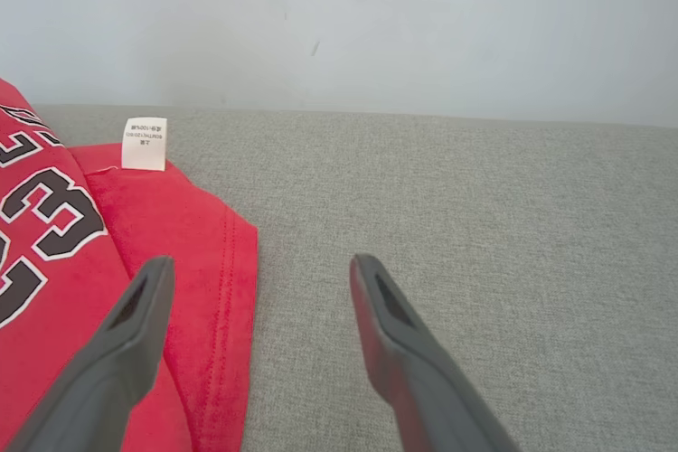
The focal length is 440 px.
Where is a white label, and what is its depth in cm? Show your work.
Position in the image: (145, 143)
Edge pixels: (143, 169), (145, 118)
Apparent size = √((145 - 143)² + (169 - 118)²) = 51 px
Actual size ≈ 2.9 cm
Depth = focal length × actual size / apparent size = 440 × 2.9 / 51 = 25.0 cm
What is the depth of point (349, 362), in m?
0.193
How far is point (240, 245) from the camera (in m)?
0.221
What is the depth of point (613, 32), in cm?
39.9
